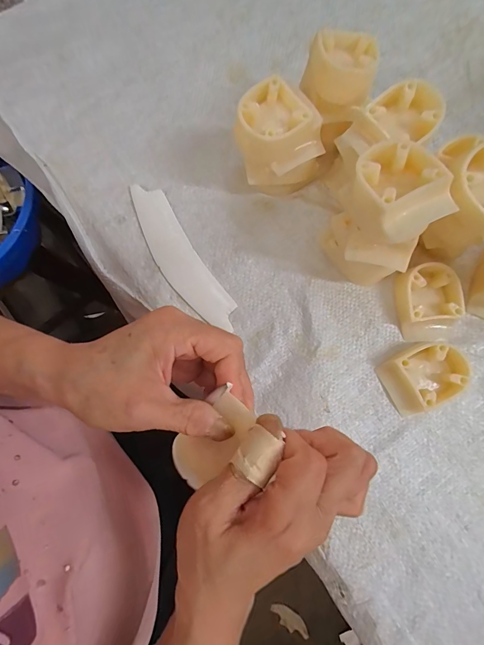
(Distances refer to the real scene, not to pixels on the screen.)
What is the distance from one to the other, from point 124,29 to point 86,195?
0.610 feet

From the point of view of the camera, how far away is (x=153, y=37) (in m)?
0.350

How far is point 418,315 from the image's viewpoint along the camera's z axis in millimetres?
274

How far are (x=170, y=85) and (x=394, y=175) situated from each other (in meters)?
0.252

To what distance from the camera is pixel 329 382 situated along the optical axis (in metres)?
0.273

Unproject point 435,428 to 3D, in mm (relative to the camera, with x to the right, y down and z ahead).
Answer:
(154, 85, 272)

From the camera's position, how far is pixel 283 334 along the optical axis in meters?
0.285

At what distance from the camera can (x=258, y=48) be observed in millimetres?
349

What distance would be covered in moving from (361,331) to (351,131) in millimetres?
156

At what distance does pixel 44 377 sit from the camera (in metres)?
0.189

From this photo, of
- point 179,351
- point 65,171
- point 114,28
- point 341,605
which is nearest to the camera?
point 179,351

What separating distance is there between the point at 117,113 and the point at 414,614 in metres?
0.485

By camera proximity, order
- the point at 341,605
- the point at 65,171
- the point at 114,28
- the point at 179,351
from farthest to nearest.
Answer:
1. the point at 114,28
2. the point at 65,171
3. the point at 341,605
4. the point at 179,351

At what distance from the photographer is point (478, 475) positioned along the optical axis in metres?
0.264

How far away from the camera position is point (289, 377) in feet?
0.909

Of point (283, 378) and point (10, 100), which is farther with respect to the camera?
point (10, 100)

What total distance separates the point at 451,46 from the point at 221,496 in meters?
0.476

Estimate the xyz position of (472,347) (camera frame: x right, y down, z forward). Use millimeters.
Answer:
(193, 21, 285)

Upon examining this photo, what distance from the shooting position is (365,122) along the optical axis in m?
0.247

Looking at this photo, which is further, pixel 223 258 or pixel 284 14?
pixel 284 14

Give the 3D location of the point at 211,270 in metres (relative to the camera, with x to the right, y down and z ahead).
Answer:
(-0.027, -0.046, 0.298)

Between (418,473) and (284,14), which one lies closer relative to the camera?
(418,473)

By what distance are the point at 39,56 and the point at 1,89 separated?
52 mm
